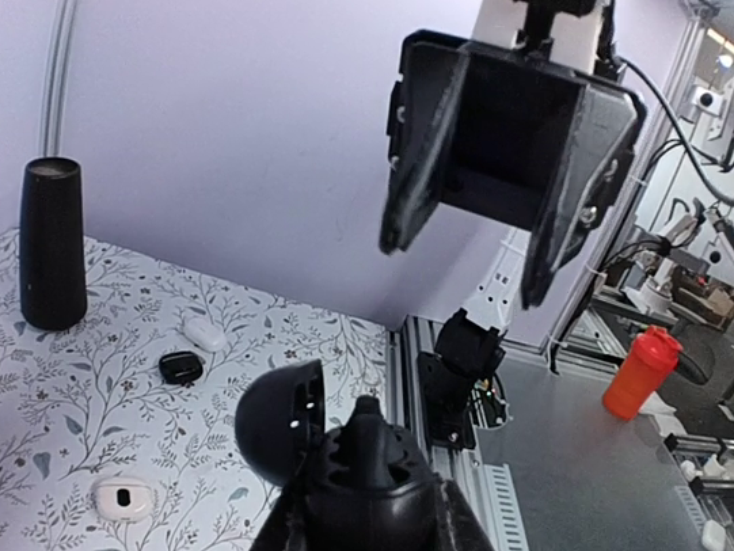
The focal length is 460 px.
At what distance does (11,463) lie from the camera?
337 millimetres

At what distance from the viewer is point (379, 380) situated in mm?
655

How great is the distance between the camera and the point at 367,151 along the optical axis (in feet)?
2.31

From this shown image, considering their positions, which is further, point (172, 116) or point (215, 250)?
point (215, 250)

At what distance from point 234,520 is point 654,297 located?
1.32 metres

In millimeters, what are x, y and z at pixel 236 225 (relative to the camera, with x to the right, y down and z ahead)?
(-224, -84, 770)

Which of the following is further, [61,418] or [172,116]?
[172,116]

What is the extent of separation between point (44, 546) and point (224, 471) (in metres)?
0.20

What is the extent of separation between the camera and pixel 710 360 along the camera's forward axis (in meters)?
2.00

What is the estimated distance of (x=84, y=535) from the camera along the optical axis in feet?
1.03

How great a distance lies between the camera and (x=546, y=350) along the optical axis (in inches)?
33.49

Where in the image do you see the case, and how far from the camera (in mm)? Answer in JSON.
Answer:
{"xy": [364, 509], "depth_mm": 68}

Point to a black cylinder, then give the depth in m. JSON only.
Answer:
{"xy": [52, 244], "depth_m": 0.462}

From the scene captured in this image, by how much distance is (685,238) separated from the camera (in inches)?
29.00

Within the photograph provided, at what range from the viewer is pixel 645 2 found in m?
0.57

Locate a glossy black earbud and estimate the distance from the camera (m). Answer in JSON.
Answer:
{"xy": [368, 441], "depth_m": 0.081}

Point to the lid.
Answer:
(274,424)

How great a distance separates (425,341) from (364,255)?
7.03 inches

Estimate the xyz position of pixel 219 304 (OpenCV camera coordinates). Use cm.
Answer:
(-23.1, 4.6, 69.7)

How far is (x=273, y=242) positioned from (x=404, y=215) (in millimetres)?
680

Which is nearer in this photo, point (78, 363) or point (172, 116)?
point (78, 363)
